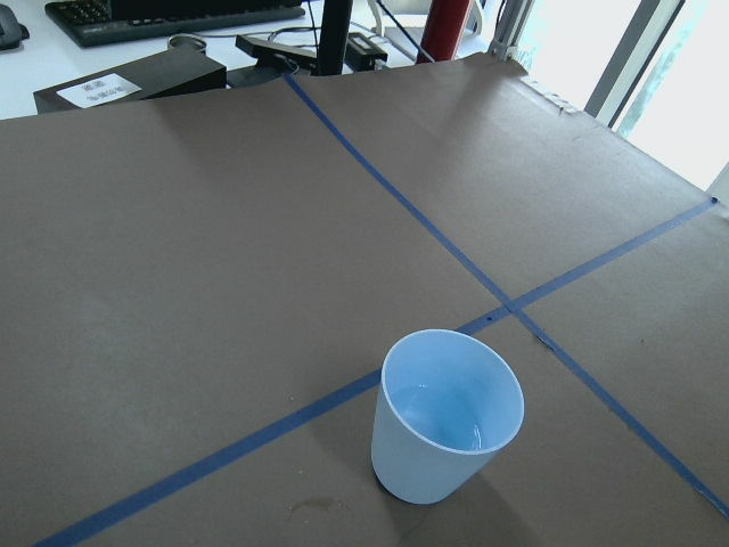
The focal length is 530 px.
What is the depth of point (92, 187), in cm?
45.5
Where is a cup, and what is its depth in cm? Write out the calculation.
Location: (449, 410)
Opposite edges: (435, 502), (461, 334)
Size in pixels = sqrt((461 - 435)^2 + (502 - 334)^2) = 170 px
True size ≈ 9.9 cm
Distance = focal length * true size / size in pixels = 530 * 9.9 / 170 = 30.9 cm
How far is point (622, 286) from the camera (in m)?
0.507
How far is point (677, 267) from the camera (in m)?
0.549
